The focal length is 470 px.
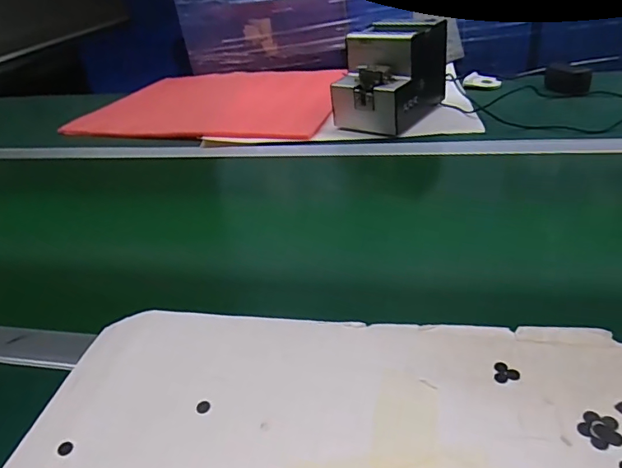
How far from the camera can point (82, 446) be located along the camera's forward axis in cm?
35.5

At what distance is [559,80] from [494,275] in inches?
20.42

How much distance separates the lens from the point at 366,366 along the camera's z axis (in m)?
0.386

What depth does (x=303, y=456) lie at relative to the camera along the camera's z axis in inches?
12.82

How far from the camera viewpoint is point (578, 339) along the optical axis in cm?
37.5

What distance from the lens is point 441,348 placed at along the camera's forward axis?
388 millimetres

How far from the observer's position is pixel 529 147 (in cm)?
71.9

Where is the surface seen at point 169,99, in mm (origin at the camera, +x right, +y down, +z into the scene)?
(-328, -313, 1104)

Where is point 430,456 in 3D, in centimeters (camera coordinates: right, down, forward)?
(7.9, 14.7, 31.4)

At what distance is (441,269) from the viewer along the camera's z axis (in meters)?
1.255

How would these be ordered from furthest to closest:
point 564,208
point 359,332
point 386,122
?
point 564,208, point 386,122, point 359,332

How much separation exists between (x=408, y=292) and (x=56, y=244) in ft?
4.017

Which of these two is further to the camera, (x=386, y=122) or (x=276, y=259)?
(x=276, y=259)

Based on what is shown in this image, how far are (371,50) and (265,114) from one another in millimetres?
295

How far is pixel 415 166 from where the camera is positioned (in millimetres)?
1206

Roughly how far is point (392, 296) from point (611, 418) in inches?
39.22

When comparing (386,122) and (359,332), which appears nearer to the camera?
(359,332)

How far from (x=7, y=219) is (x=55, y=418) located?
4.722 ft

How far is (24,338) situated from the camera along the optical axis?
460 millimetres

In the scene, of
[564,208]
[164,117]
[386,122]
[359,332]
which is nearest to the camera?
[359,332]

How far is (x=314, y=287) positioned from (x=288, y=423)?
110.0 cm

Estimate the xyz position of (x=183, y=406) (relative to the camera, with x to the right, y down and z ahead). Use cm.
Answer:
(-10.1, 13.6, 37.6)

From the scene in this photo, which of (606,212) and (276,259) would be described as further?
(276,259)
